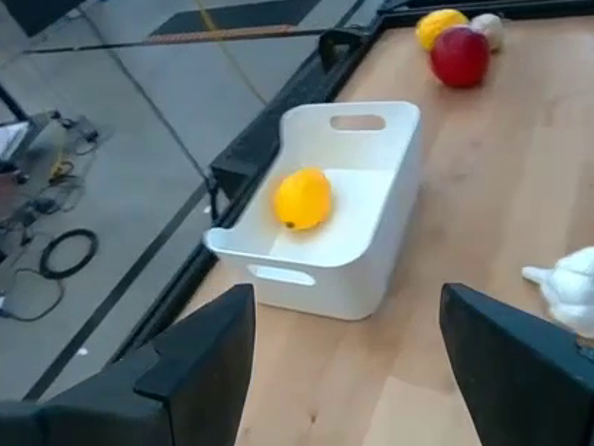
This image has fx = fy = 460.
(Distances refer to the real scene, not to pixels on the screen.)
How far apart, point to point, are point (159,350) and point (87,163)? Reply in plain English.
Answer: roughly 2.78 m
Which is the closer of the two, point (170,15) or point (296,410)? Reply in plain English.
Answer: Point (296,410) is closer.
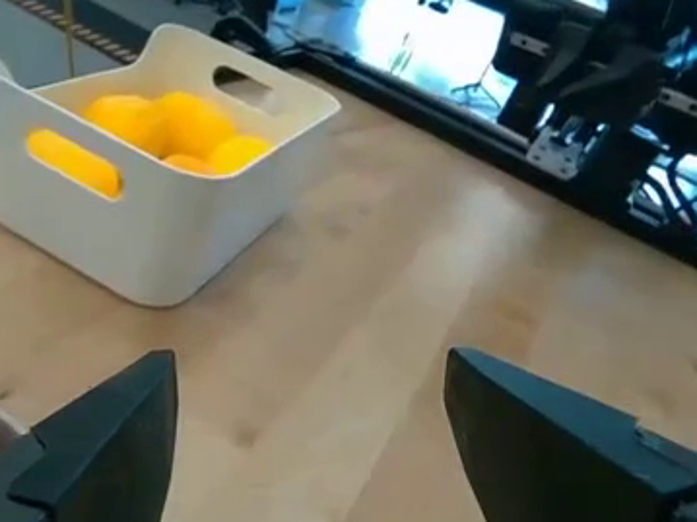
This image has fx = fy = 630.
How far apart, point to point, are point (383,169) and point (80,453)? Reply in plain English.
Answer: roughly 0.53 m
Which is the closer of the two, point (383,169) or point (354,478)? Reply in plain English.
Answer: Point (354,478) is closer.
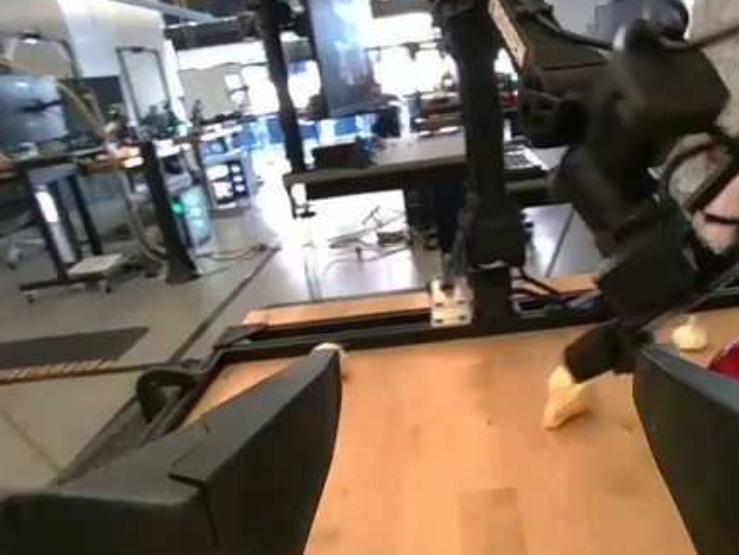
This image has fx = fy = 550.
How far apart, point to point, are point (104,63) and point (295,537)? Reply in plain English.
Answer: roughly 5.32 m
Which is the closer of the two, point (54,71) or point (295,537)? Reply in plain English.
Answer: Point (295,537) is closer.
